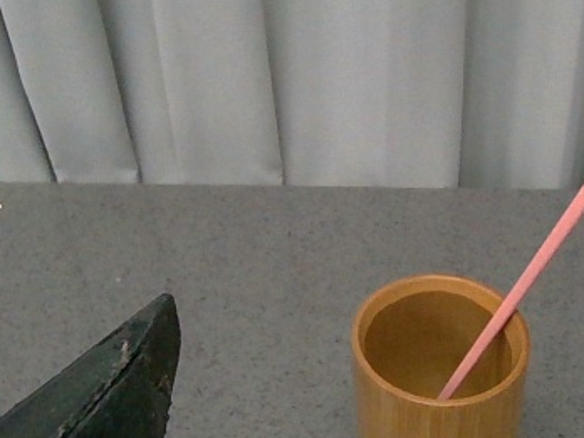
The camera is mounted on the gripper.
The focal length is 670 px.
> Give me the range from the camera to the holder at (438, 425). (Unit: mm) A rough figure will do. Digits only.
288
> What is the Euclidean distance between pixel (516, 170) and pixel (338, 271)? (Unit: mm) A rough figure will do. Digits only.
224
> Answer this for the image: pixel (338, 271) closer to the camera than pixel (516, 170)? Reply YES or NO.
YES.
